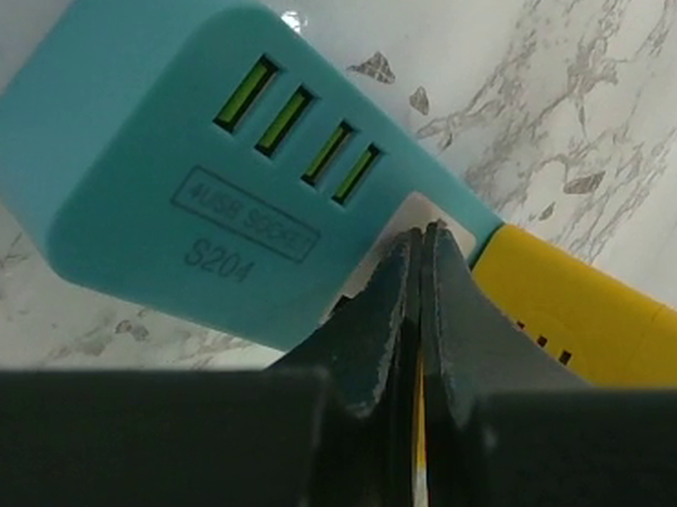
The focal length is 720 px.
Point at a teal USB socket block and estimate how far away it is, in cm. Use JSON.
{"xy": [180, 174], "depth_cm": 10.5}
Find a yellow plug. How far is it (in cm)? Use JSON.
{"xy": [610, 312], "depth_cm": 16.0}
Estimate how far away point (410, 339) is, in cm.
9.4
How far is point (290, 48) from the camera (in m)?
0.110
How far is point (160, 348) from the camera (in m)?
0.157
